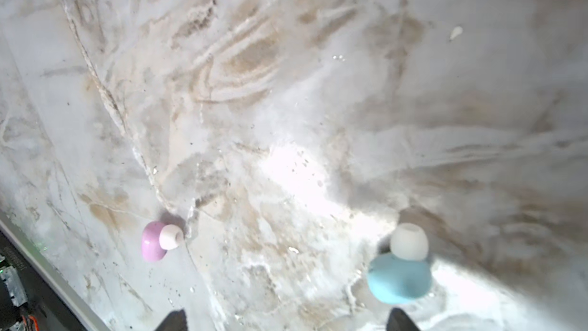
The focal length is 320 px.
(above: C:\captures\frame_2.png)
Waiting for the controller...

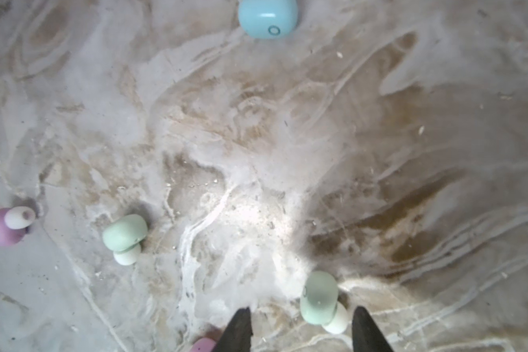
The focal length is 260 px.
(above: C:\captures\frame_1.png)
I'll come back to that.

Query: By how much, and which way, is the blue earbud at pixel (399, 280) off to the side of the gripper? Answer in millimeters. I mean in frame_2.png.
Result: right 39
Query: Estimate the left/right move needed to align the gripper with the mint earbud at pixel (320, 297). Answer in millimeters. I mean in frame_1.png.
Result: right 7
